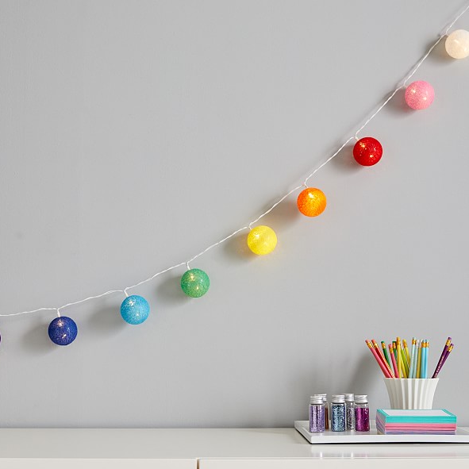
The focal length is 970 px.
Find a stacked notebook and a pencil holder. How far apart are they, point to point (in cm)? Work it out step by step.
Stacked notebook: pixel (416, 421), depth: about 191.2 cm
Pencil holder: pixel (411, 392), depth: about 197.4 cm
Gap in the image plane: about 4.9 cm
Depth gap = 197.4 - 191.2 = 6.2 cm
Straight-line distance = sqrt(gap in the image plane^2 + depth gap^2) = sqrt(4.9^2 + 6.2^2) = 7.9 cm
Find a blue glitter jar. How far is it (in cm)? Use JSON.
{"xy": [338, 413], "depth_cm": 194.9}
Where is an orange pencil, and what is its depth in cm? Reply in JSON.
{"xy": [378, 359], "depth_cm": 201.7}
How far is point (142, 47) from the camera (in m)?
2.18
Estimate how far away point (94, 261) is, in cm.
214.7
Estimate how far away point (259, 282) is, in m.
2.14
